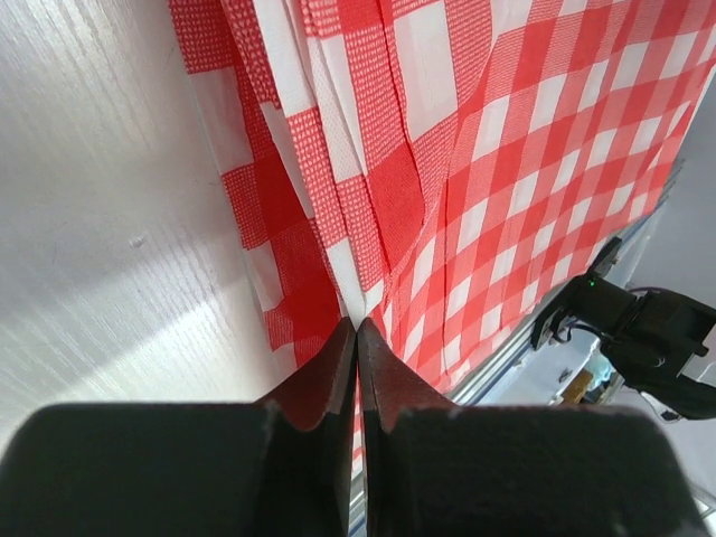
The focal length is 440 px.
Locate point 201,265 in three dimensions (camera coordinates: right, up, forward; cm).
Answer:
(-4.9, 0.6, 15.2)

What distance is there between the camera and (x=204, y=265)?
15.3cm

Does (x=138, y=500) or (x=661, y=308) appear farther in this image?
(x=661, y=308)

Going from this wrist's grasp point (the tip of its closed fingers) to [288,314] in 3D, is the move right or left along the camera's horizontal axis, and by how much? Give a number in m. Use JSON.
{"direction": "left", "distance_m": 0.023}

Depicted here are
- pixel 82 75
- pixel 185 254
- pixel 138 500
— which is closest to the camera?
pixel 138 500

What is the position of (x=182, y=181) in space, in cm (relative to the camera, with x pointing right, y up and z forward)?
(-4.8, 3.1, 13.1)

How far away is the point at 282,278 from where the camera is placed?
0.178 m

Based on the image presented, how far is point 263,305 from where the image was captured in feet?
0.597

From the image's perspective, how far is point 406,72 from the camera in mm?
142

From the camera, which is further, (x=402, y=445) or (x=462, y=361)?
(x=462, y=361)

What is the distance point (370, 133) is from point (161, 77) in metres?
0.061

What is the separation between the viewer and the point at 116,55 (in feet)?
0.340

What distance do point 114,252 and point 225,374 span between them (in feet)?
0.258

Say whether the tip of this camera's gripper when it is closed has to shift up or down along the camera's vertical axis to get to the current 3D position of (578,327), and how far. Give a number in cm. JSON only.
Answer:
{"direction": "down", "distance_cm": 4.0}

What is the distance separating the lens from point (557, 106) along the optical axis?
10.86 inches

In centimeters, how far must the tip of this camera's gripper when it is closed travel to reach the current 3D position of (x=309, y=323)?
5.3

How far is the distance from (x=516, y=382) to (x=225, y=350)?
505mm

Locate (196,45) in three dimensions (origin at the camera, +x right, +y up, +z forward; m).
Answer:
(-0.038, 0.062, 0.113)

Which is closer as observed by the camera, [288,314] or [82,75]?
[82,75]

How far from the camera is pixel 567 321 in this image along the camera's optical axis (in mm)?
565

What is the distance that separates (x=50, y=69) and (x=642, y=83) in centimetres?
39.6

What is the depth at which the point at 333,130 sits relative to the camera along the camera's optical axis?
0.409 feet

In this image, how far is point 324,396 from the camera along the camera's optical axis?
8.1cm

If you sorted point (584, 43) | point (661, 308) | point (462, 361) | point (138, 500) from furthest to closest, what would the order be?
point (661, 308) → point (462, 361) → point (584, 43) → point (138, 500)

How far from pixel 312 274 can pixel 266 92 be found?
8.5cm

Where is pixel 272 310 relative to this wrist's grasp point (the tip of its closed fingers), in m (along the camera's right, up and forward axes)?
(-0.029, 0.006, 0.037)

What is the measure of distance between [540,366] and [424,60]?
23.92 inches
